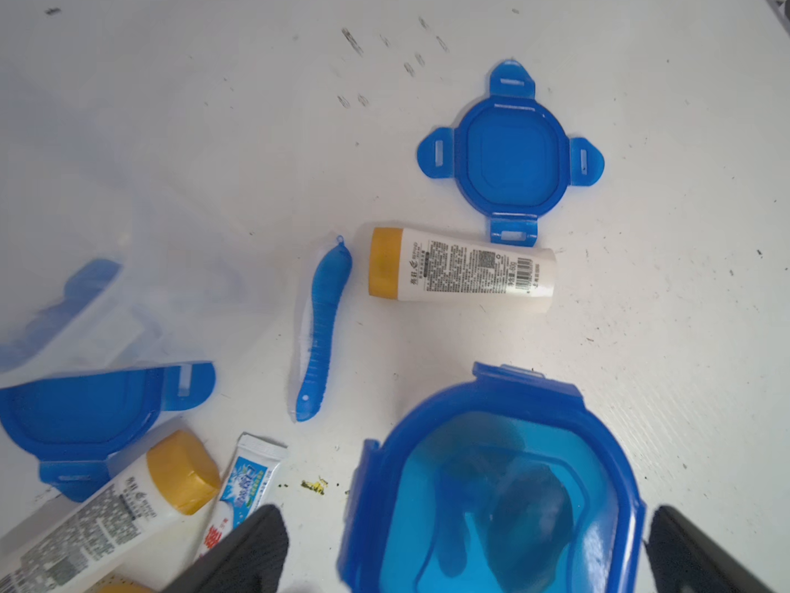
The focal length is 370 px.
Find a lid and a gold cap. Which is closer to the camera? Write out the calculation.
Lid: at (514, 162), depth ~ 25.8 cm
Gold cap: at (185, 474), depth ~ 20.2 cm
Comparison: 20.2 < 25.8
Closer: gold cap
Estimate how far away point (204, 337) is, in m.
0.23
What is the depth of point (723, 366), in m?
0.27
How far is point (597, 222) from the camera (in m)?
0.27
